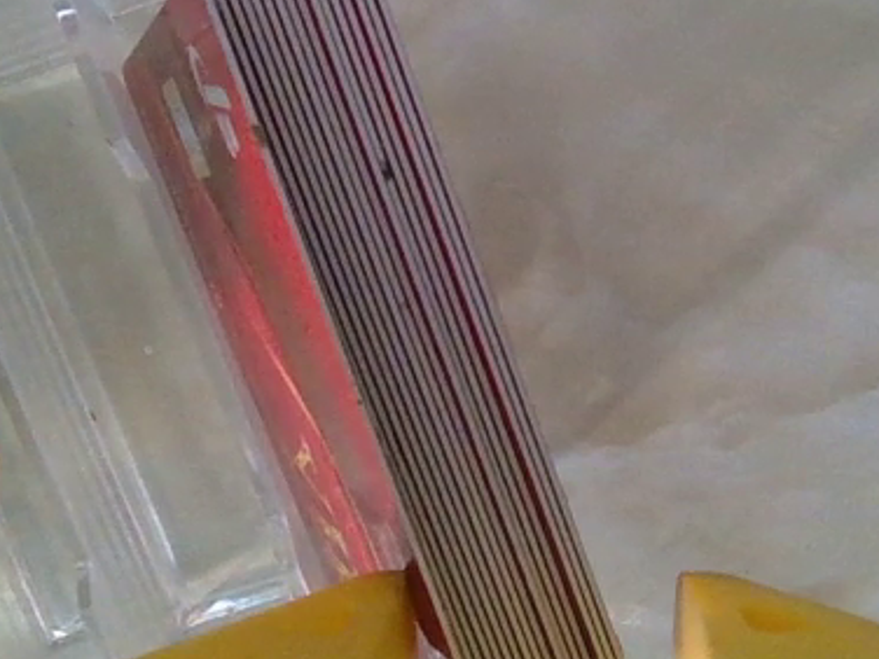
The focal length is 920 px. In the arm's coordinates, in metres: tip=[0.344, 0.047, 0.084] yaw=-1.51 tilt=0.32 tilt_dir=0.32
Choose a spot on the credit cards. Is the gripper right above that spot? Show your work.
Credit cards: at (393, 309)
Going straight down, the gripper lands at: (551, 618)
Offset right in the image ≈ -0.014 m
Offset up in the image ≈ 0.033 m
Image right, in the arm's axes = (cos(yaw), sin(yaw)) = (cos(-1.51), sin(-1.51)) = (0.061, -0.998)
Image up, in the arm's axes = (-sin(yaw), cos(yaw)) = (0.998, 0.061)
Move = offset right × image right + offset up × image up = -0.014 × (0.061, -0.998) + 0.033 × (0.998, 0.061) = (0.032, 0.016) m
New position = tip + move = (0.344, 0.047) + (0.032, 0.016) = (0.376, 0.063) m
Distance to move = √(0.032² + 0.016²) = 0.036 m
Lined up (within 0.02 m)? 0.036 ≥ 0.02, so no
